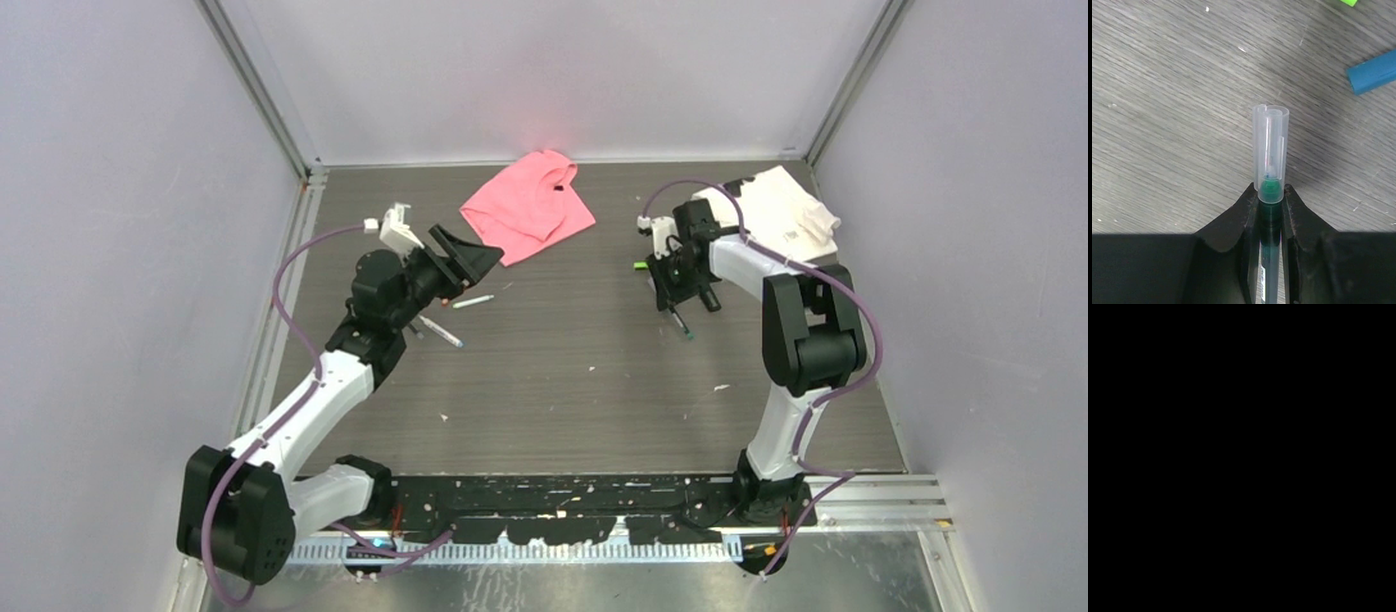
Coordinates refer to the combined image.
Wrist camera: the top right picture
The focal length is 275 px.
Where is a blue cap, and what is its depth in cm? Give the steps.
Location: (1387, 66)
Endpoints: (1382, 54), (1393, 80)
Size in the image = sqrt((1393 - 1382)**2 + (80 - 54)**2) = 28 px
True size ~ 1.2 cm
Depth = focal length * true size / size in the image = 275 * 1.2 / 28 = 11.8 cm
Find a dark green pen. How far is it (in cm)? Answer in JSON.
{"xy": [1268, 254], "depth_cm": 11.9}
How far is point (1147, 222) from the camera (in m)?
0.179
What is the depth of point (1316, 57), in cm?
12.2
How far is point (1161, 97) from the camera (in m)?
0.138
